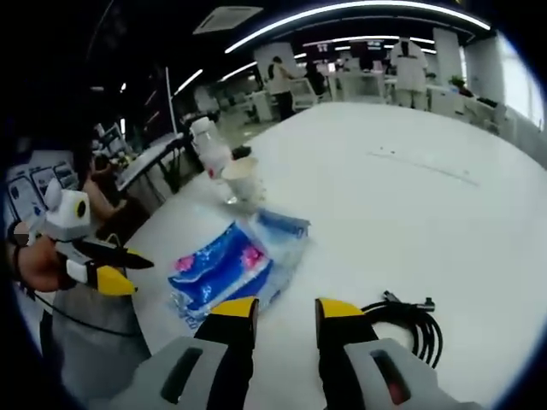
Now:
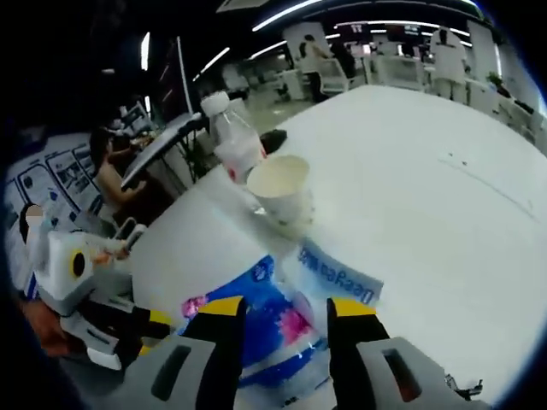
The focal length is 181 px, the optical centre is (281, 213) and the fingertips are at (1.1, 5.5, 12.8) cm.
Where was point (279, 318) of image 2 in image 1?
[243, 253]
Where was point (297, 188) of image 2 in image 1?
[250, 172]
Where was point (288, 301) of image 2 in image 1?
[247, 238]
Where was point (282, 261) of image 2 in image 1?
[245, 224]
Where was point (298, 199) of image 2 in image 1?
[252, 180]
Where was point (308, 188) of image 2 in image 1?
[261, 177]
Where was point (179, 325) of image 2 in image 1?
[166, 285]
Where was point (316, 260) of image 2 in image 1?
[266, 218]
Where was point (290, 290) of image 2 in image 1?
[250, 236]
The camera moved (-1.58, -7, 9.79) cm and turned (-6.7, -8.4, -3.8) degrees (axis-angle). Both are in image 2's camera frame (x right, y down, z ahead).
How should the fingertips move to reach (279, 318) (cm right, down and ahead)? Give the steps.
Match in image 1: (243, 253)
Lens distortion: too large to triangulate
Depth by eye ≈ 14.0 cm
Right of the camera ≈ -0.1 cm
Down from the camera ≈ 9.2 cm
Offset = (right, down, depth) - fingertips = (-0.1, 9.2, 14.0) - (1.1, 5.5, 12.8) = (-1.2, 3.7, 1.2) cm
Is that point where the fingertips would close? no
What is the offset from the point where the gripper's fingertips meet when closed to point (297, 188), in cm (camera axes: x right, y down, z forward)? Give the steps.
Match in image 1: (250, 172)
Lens distortion: small
Corrected for the turn = (250, 172) rotated by (6.7, 8.4, 3.8) degrees = (280, 149)
Disparity in y = 149 - 188 = -39 px
Pixels from centre = 149 - 213 = -64 px
Depth = (focal length × move down - pixels from centre × move ahead) / disparity = (181 × (-7) - (-64) × 9.79) / (-39) = (-1267 - (-626.56)) / (-39) = -640.44 / (-39) = 16.4 cm
Right of the camera = (x - centre x) × depth / focal length = (297 - 281) × 16.4 / 181 = 1.4 cm
Down from the camera = (y - centre y) × depth / focal length = (188 - 213) × 16.4 / 181 = -2.3 cm
Offset = (right, down, depth) - fingertips = (1.4, -2.3, 16.4) - (1.1, 5.5, 12.8) = (0.3, -7.8, 3.6) cm
Is that point where the fingertips would close? no
